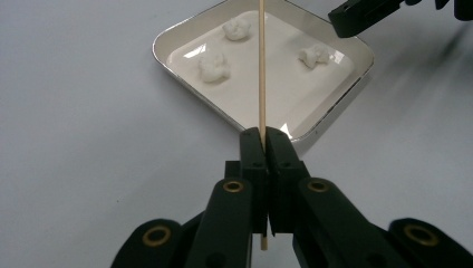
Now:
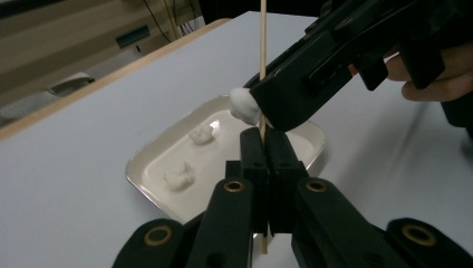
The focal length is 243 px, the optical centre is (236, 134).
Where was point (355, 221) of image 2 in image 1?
on the gripper
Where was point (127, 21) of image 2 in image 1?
out of view
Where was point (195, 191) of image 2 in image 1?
[232, 87]
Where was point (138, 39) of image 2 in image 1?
out of view
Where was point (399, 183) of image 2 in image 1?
[435, 115]
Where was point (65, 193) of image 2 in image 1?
[71, 64]
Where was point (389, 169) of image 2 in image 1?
[427, 101]
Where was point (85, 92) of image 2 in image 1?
out of view
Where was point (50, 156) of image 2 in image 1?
[42, 19]
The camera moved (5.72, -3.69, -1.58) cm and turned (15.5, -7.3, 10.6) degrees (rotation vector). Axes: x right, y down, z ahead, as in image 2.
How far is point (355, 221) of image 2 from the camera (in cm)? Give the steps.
In image 1: it moves with the camera, so can't triangulate
Estimated depth ≈ 5.6 cm
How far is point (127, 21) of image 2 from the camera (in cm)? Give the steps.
In image 1: out of view, so can't triangulate
Estimated depth ≈ 123.3 cm
